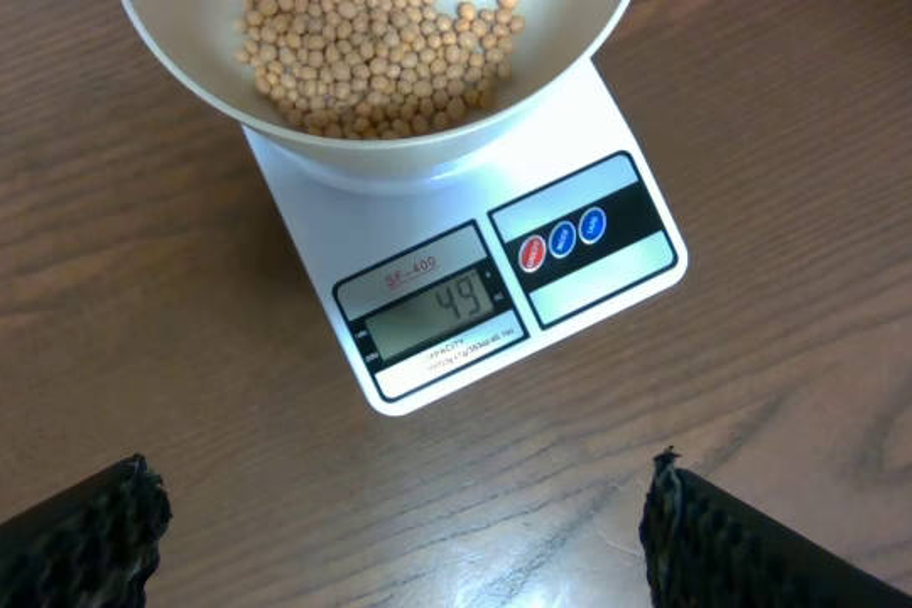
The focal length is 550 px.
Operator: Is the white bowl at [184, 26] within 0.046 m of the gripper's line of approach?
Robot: no
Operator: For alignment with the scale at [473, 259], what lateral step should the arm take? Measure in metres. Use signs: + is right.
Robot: 0.029
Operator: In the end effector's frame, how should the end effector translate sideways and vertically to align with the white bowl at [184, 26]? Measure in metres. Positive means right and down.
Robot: [-0.078, -0.076]
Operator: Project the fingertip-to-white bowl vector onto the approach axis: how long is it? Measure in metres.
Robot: 0.145
